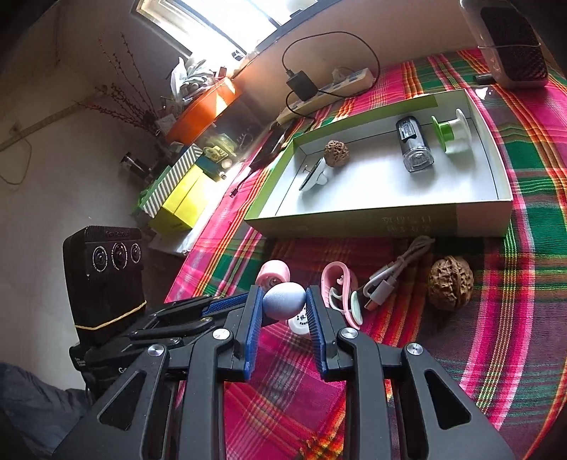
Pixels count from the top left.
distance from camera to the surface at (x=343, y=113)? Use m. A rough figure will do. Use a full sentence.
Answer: The range from the camera to the surface at (x=343, y=113) is 0.32m.
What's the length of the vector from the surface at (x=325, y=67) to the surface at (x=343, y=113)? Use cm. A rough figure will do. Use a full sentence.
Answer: The straight-line distance between the surface at (x=325, y=67) and the surface at (x=343, y=113) is 23cm.
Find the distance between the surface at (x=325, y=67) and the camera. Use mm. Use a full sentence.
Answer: The distance from the camera to the surface at (x=325, y=67) is 412mm.
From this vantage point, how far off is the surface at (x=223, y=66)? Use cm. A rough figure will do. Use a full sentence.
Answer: Seen from the camera, the surface at (x=223, y=66) lies at a depth of 47cm.
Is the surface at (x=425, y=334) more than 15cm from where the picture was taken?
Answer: no
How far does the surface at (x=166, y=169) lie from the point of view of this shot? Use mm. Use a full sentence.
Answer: From the viewpoint of this photo, the surface at (x=166, y=169) is 499mm away.
